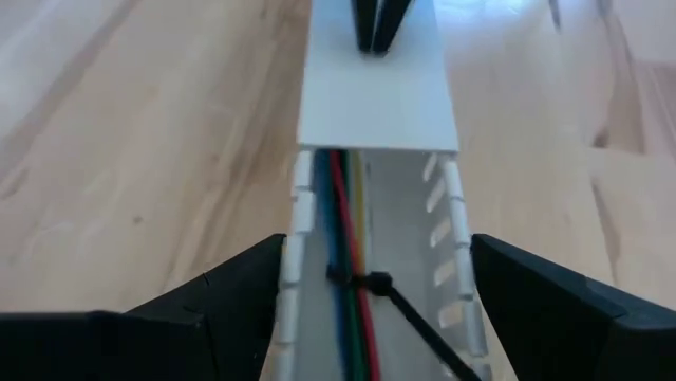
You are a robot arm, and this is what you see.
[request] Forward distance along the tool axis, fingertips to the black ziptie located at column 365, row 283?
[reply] 0.016m
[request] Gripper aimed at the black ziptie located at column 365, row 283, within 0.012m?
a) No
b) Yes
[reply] a
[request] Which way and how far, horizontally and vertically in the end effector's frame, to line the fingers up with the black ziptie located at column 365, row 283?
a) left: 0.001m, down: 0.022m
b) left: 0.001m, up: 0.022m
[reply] a
